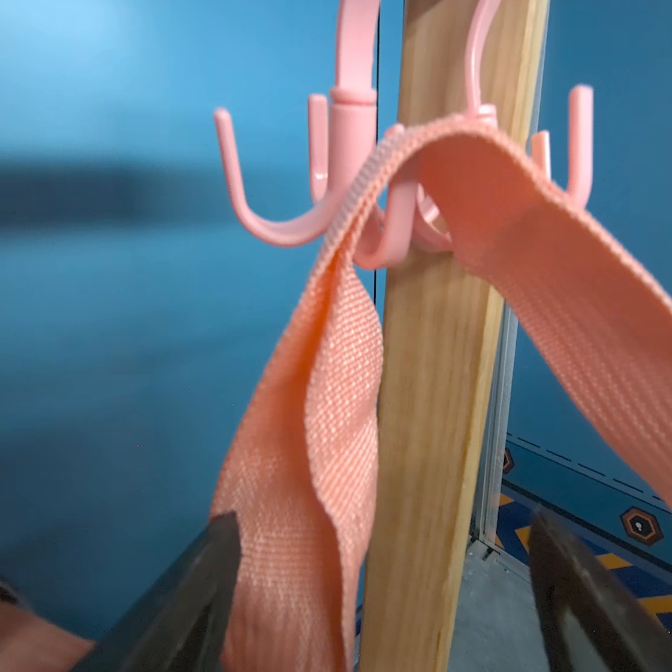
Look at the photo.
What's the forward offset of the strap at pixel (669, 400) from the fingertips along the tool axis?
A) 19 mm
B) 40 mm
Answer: A
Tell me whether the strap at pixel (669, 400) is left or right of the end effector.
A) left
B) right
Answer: B
